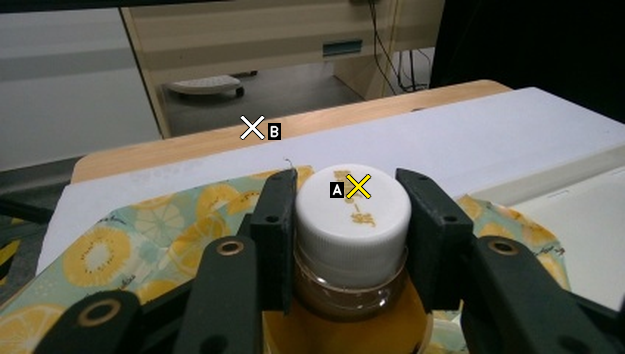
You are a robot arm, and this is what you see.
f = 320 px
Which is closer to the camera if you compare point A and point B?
point A
